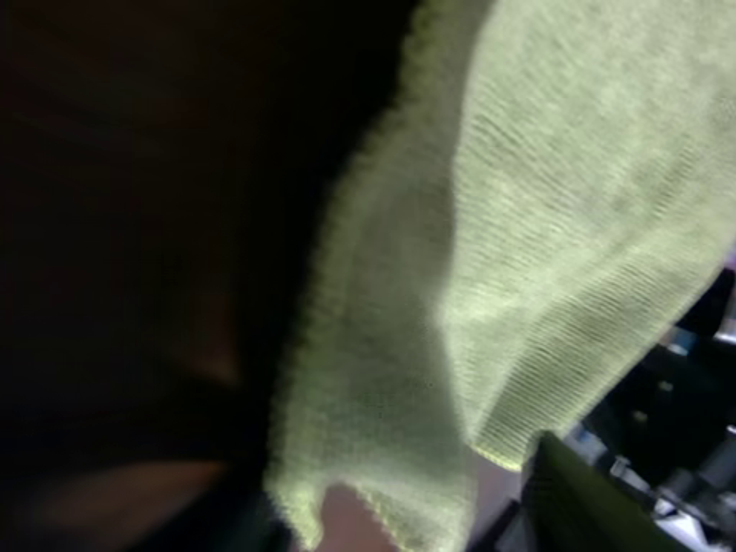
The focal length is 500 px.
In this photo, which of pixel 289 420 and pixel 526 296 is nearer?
pixel 289 420

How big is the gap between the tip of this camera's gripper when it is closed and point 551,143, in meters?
0.076

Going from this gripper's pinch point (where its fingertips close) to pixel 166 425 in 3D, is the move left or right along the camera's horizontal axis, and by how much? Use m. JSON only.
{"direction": "left", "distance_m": 0.040}

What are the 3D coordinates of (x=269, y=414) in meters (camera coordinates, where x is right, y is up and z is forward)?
(-0.018, -0.026, 0.095)

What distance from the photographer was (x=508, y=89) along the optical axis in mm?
95

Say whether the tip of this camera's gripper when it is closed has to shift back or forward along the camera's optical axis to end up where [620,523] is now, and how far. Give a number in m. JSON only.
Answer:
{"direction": "back", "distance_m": 0.037}

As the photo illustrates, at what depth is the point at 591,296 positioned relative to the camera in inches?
7.00

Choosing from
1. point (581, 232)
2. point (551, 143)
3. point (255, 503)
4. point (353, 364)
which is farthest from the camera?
point (581, 232)

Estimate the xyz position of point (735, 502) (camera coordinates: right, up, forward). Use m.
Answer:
(0.204, -0.126, 0.257)

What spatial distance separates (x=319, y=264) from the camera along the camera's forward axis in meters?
0.084

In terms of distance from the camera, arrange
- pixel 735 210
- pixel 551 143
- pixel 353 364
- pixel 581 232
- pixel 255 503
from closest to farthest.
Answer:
1. pixel 255 503
2. pixel 353 364
3. pixel 551 143
4. pixel 581 232
5. pixel 735 210

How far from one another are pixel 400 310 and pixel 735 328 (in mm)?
253

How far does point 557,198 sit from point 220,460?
0.322 ft

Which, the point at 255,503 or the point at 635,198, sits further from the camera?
the point at 635,198

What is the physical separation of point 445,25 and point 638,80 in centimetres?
7.5

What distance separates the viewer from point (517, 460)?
18.6 cm

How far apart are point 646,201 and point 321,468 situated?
13.6 cm

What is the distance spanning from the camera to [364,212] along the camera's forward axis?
0.083 meters

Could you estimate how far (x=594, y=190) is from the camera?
136 mm

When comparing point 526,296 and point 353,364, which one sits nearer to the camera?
point 353,364

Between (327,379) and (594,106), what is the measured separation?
90 millimetres

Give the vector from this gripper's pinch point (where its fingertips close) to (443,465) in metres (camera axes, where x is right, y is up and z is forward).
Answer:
(0.009, -0.007, 0.011)

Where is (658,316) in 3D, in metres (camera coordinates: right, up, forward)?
(0.115, -0.016, 0.187)

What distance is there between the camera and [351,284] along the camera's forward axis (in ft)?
0.287

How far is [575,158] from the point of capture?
0.401 feet

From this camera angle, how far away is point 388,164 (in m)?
0.082

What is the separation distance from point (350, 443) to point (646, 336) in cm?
14.6
